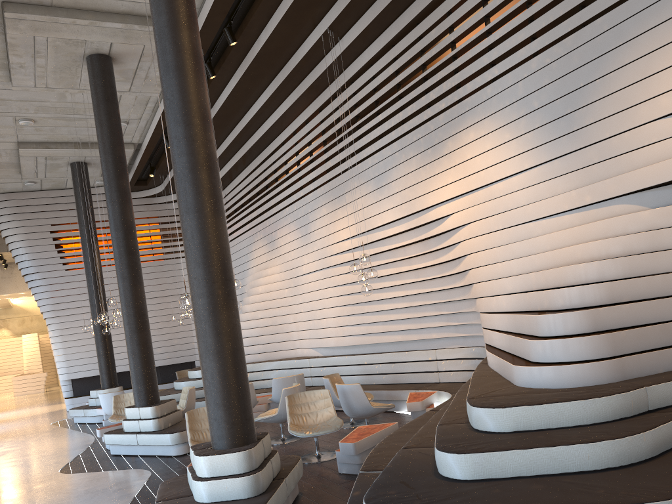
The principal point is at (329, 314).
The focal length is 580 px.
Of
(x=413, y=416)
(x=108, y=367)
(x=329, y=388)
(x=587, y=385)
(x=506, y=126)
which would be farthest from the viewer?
(x=108, y=367)

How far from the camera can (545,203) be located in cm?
582

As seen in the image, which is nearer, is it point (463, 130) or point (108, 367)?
point (463, 130)

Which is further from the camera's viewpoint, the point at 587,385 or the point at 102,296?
the point at 102,296

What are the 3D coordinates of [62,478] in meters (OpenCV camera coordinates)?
(-3.59, 2.20, 7.77)

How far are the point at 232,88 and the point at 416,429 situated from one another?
6.96 m

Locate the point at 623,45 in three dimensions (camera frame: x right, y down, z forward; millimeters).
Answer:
(2505, -2288, 4921)

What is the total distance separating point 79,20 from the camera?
769 cm

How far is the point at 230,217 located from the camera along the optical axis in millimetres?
14946

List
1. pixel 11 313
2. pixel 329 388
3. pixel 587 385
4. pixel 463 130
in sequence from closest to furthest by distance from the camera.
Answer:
1. pixel 587 385
2. pixel 463 130
3. pixel 329 388
4. pixel 11 313

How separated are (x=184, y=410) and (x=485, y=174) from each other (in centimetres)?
624

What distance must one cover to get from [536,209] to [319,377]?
19.3ft

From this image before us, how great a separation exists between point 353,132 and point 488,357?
490cm

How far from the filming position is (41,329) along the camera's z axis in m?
34.4

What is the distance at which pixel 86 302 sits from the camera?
16.3 meters

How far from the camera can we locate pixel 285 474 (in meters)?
5.03

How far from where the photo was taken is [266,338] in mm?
12175

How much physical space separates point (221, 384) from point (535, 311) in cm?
295

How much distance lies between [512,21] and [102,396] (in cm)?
966

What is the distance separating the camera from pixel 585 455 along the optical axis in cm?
332

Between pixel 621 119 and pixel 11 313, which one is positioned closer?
pixel 621 119

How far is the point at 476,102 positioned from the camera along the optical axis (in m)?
6.54

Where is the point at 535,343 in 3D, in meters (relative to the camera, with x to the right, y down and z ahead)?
(1.57, 0.22, 4.41)
